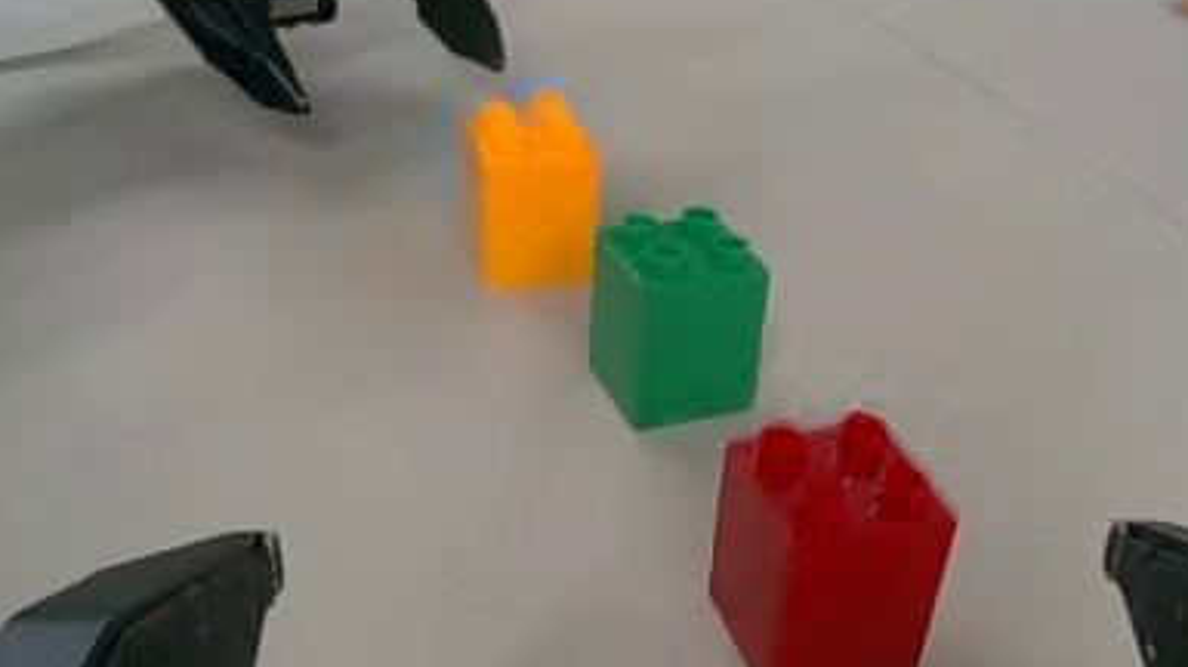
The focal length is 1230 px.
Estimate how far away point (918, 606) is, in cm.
21.3
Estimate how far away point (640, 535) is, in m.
0.27
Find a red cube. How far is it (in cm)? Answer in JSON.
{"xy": [837, 532], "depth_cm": 20.0}
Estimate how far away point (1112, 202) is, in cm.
42.1
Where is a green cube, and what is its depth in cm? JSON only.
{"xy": [680, 288], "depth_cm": 26.6}
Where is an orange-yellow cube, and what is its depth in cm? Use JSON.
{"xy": [529, 155], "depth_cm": 31.5}
